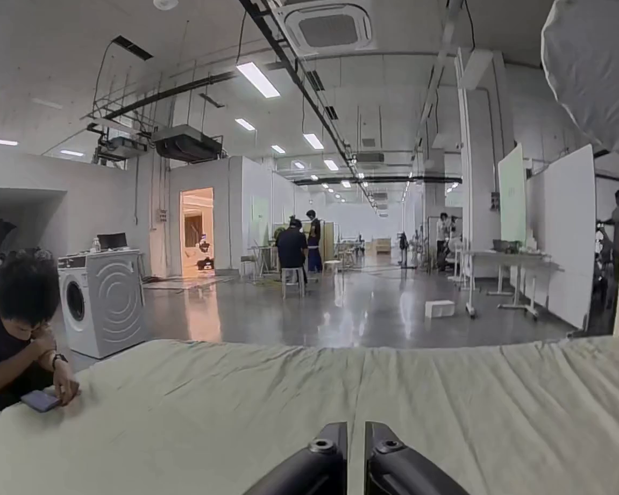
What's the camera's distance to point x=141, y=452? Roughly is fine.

0.4 meters

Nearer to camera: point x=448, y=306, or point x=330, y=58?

Point x=448, y=306

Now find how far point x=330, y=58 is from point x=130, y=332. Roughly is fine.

6.5 meters

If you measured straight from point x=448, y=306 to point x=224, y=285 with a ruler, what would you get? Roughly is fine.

4.4 meters

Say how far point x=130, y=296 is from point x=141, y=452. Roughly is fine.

2.3 meters

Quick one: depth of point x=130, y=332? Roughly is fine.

2.3 meters

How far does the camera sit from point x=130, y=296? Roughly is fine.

2.4 meters

